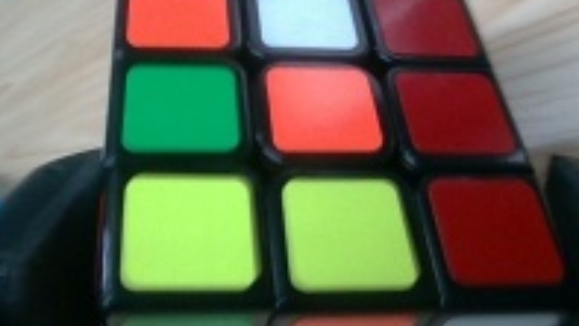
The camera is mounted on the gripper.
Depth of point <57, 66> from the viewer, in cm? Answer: 34.5 cm.
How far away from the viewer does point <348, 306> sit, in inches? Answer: 2.8 in.
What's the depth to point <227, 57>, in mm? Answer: 92 mm.
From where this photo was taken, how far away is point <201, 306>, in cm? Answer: 7.0 cm.
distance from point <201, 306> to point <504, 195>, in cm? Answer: 4.1 cm.
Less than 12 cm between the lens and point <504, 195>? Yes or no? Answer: Yes.
